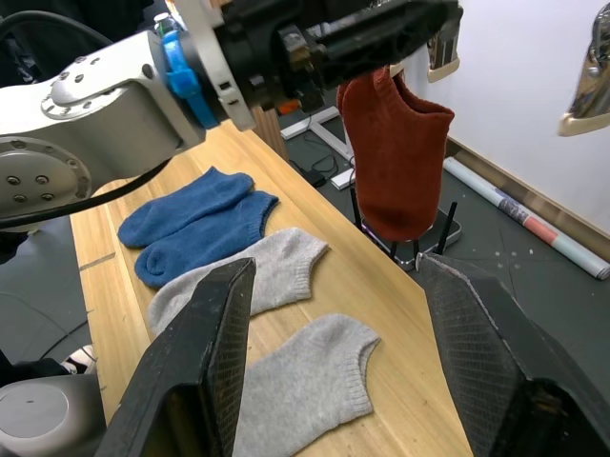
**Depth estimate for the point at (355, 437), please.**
~29.0 centimetres.

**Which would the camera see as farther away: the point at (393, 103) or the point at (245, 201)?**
The point at (245, 201).

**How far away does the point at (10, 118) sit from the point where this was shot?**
~17.2 centimetres.

